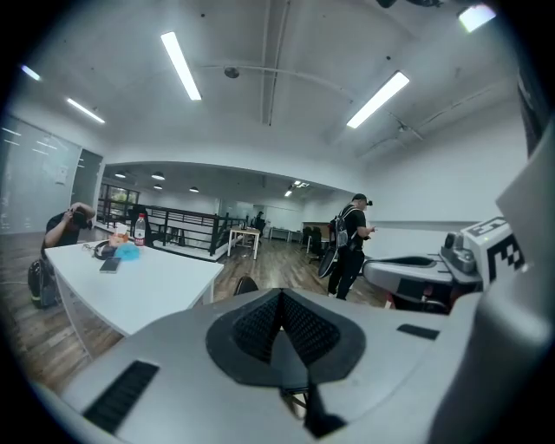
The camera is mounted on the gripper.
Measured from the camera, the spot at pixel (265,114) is 2.50 m away.
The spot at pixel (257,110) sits 2.48 m from the camera.
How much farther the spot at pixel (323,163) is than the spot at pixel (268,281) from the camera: 0.81 m.
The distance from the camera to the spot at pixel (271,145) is 2.90 m.
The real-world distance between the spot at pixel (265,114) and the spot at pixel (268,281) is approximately 3.59 m.
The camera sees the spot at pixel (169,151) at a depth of 2.53 m.
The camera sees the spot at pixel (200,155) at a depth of 2.68 m.
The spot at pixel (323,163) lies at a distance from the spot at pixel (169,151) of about 4.02 m.
